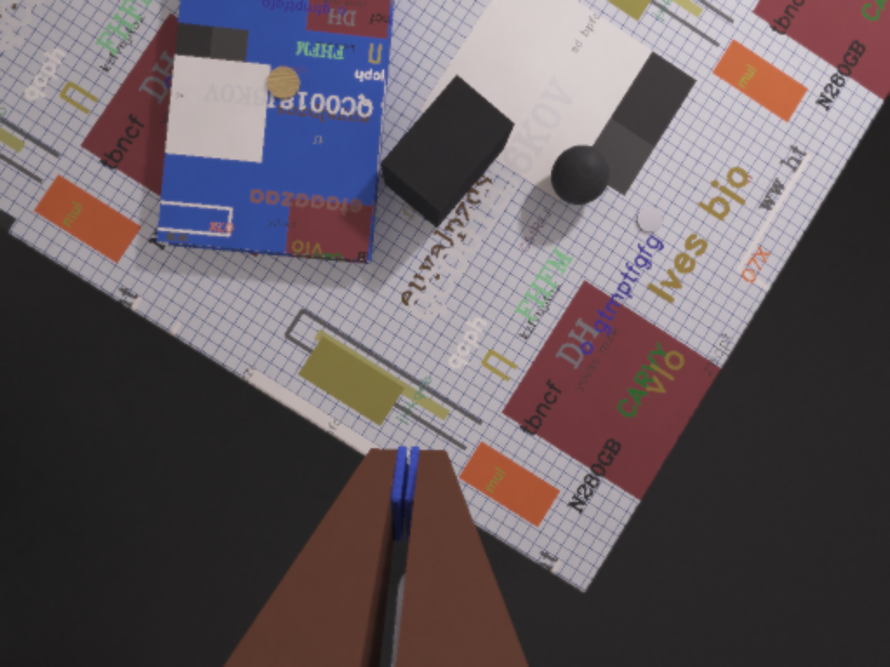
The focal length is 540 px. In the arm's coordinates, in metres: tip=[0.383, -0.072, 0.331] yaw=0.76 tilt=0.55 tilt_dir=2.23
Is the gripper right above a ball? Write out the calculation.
Ball: pixel (581, 174)
Going straight down, the gripper lands at: (416, 385)
Offset right in the picture ≈ 0.105 m
Offset up in the picture ≈ 0.143 m
Picture right, in the arm's axes = (cos(yaw), sin(yaw)) = (cos(0.76), sin(0.76)) = (0.725, 0.689)
Picture up, in the arm's axes = (-sin(yaw), cos(yaw)) = (-0.689, 0.725)
Move = offset right * picture right + offset up * picture up = 0.105 * (0.725, 0.689) + 0.143 * (-0.689, 0.725) = (-0.022, 0.176) m
Goal = tip + move = (0.383, -0.072) + (-0.022, 0.176) = (0.361, 0.104) m
Length of the move = sqrt((-0.022)^2 + 0.176^2) = 0.177 m
Lined up (within 0.02 m)? 0.177 >= 0.02, so no
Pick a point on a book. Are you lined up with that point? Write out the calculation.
Book: pixel (268, 145)
Going straight down, the gripper lands at: (416, 385)
Offset right in the picture ≈ -0.104 m
Offset up in the picture ≈ 0.162 m
Picture right, in the arm's axes = (cos(yaw), sin(yaw)) = (cos(0.76), sin(0.76)) = (0.725, 0.689)
Picture up, in the arm's axes = (-sin(yaw), cos(yaw)) = (-0.689, 0.725)
Move = offset right * picture right + offset up * picture up = -0.104 * (0.725, 0.689) + 0.162 * (-0.689, 0.725) = (-0.187, 0.046) m
Goal = tip + move = (0.383, -0.072) + (-0.187, 0.046) = (0.196, -0.026) m
Length of the move = sqrt((-0.187)^2 + 0.046^2) = 0.193 m
Lined up (within 0.02 m)? 0.193 >= 0.02, so no
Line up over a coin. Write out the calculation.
Coin: pixel (649, 219)
Going straight down, the gripper lands at: (416, 385)
Offset right in the picture ≈ 0.166 m
Offset up in the picture ≈ 0.124 m
Picture right, in the arm's axes = (cos(yaw), sin(yaw)) = (cos(0.76), sin(0.76)) = (0.725, 0.689)
Picture up, in the arm's axes = (-sin(yaw), cos(yaw)) = (-0.689, 0.725)
Move = offset right * picture right + offset up * picture up = 0.166 * (0.725, 0.689) + 0.124 * (-0.689, 0.725) = (0.035, 0.204) m
Goal = tip + move = (0.383, -0.072) + (0.035, 0.204) = (0.418, 0.132) m
Length of the move = sqrt(0.035^2 + 0.204^2) = 0.207 m
Lined up already (within 0.02 m)? 0.207 >= 0.02, so no
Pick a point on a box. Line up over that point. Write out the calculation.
Box: pixel (445, 151)
Going straight down, the gripper lands at: (416, 385)
Offset right in the picture ≈ 0.015 m
Offset up in the picture ≈ 0.151 m
Picture right, in the arm's axes = (cos(yaw), sin(yaw)) = (cos(0.76), sin(0.76)) = (0.725, 0.689)
Picture up, in the arm's axes = (-sin(yaw), cos(yaw)) = (-0.689, 0.725)
Move = offset right * picture right + offset up * picture up = 0.015 * (0.725, 0.689) + 0.151 * (-0.689, 0.725) = (-0.093, 0.120) m
Goal = tip + move = (0.383, -0.072) + (-0.093, 0.120) = (0.290, 0.048) m
Length of the move = sqrt((-0.093)^2 + 0.120^2) = 0.152 m
Lined up already (within 0.02 m)? 0.152 >= 0.02, so no
